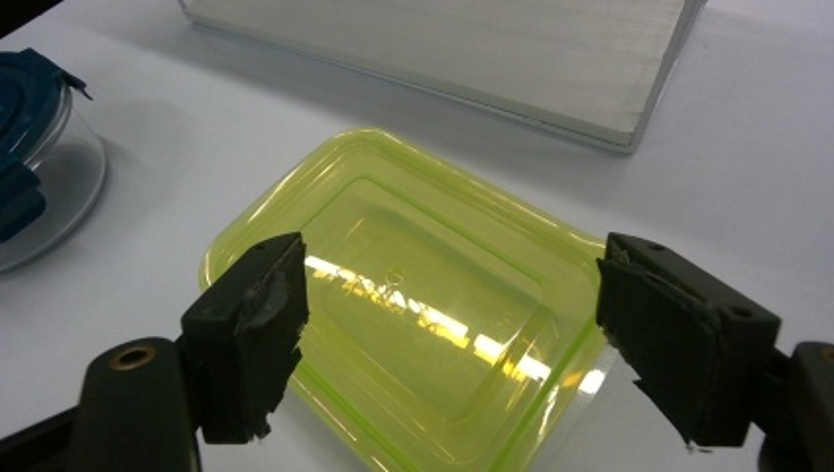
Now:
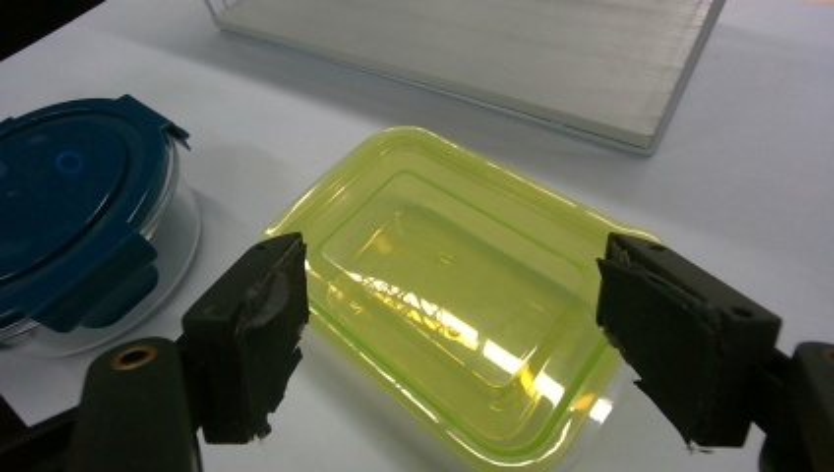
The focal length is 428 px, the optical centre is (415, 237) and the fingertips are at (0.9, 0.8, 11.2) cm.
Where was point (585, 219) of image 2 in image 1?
[548, 230]
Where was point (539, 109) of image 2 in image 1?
[515, 104]
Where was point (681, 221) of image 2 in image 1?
[665, 224]
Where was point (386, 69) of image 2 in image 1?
[358, 63]
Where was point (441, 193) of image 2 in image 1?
[403, 200]
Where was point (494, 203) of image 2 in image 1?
[457, 212]
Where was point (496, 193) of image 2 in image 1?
[459, 201]
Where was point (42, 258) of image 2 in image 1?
out of view
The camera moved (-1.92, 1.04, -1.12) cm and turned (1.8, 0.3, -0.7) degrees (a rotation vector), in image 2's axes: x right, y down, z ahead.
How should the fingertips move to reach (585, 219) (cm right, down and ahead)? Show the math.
Match in image 1: (548, 230)
Lens distortion: small
Corrected for the turn = (548, 230) rotated by (-1.8, -0.3, 0.7) degrees = (546, 245)
Parallax in x = 546 - 585 = -39 px
Pixels from centre = 546 - 415 = 131 px
Depth = (focal length * move right - pixels from centre * move ahead) / parallax = (428 * (-1.92) - 131 * (-1.12)) / (-39) = (-821.76 - (-146.72)) / (-39) = -675.04 / (-39) = 17.3 cm
Right of the camera = (x - centre x) * depth / focal length = (585 - 415) * 17.3 / 428 = 6.9 cm
Down from the camera = (y - centre y) * depth / focal length = (219 - 237) * 17.3 / 428 = -0.7 cm
From the fingertips = (right, down, depth) - fingertips = (6.9, -0.7, 17.3) - (0.9, 0.8, 11.2) = (6.0, -1.5, 6.1) cm
Between the fingers? no
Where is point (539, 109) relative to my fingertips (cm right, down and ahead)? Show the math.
Match in image 1: (515, 104)
Lens distortion: small
Corrected for the turn = (515, 104) rotated by (-1.8, -0.3, 0.7) degrees = (513, 120)
Parallax in x = 513 - 539 = -26 px
Pixels from centre = 513 - 415 = 98 px
Depth = (focal length * move right - pixels from centre * move ahead) / parallax = (428 * (-1.92) - 98 * (-1.12)) / (-26) = (-821.76 - (-109.76)) / (-26) = -712 / (-26) = 27.4 cm
Right of the camera = (x - centre x) * depth / focal length = (539 - 415) * 27.4 / 428 = 7.9 cm
Down from the camera = (y - centre y) * depth / focal length = (109 - 237) * 27.4 / 428 = -8.2 cm
From the fingertips = (right, down, depth) - fingertips = (7.9, -8.2, 27.4) - (0.9, 0.8, 11.2) = (7.0, -9.0, 16.2) cm
Between the fingers? no
